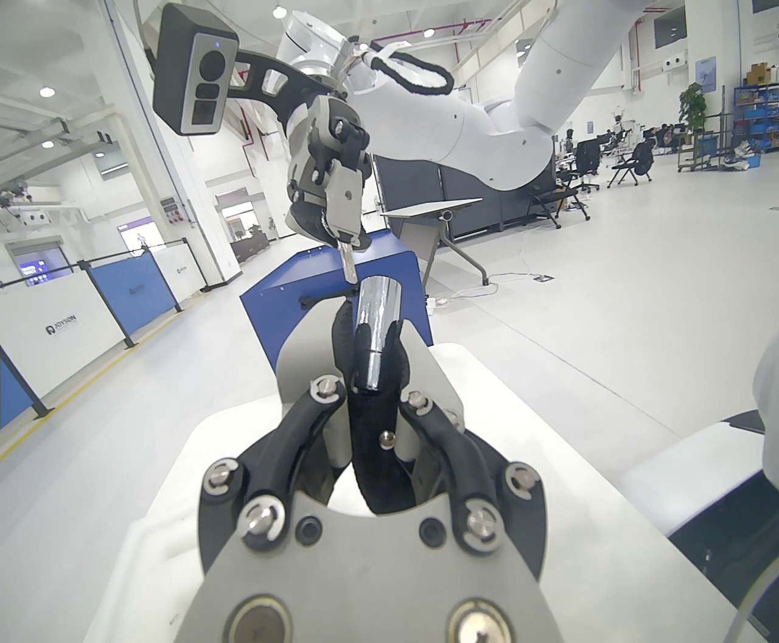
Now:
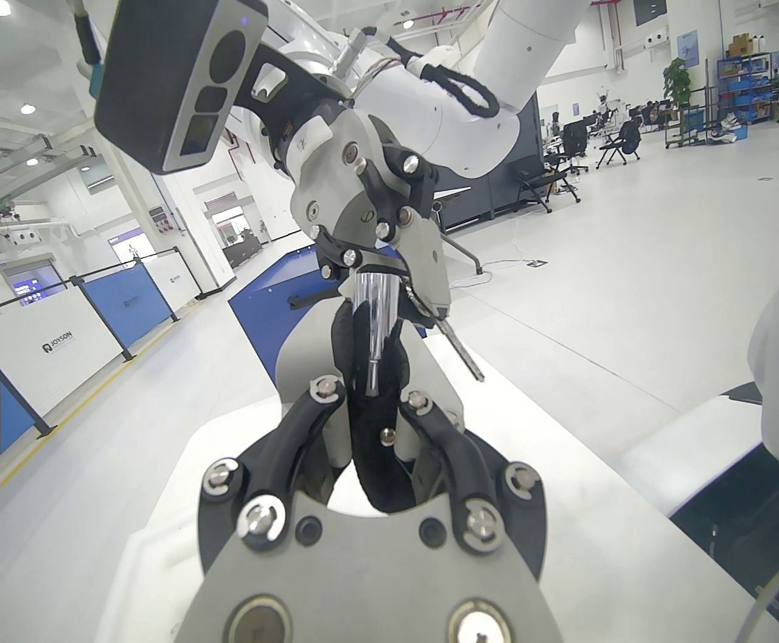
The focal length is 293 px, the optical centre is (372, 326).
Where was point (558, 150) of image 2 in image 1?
[571, 166]
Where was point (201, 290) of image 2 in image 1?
[206, 282]
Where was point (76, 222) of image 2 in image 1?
[87, 207]
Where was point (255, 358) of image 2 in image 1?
[261, 355]
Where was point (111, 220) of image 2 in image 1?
[121, 207]
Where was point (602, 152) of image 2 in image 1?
[614, 172]
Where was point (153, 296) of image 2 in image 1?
[158, 286]
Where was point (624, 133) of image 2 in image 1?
[637, 154]
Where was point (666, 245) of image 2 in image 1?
[674, 268]
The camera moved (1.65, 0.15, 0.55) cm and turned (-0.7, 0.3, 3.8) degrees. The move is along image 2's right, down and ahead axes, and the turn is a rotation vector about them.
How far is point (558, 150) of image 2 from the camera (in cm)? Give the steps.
In image 1: (571, 166)
Lens distortion: too large to triangulate
Depth ≈ 504.8 cm
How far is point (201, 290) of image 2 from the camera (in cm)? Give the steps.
In image 1: (206, 282)
Lens distortion: small
Without the rotation = (206, 282) rotated by (0.7, -0.3, -3.8) degrees = (201, 289)
Shift in y = 289 − 290 = -1 px, too small to triangulate
Depth ≈ 597.5 cm
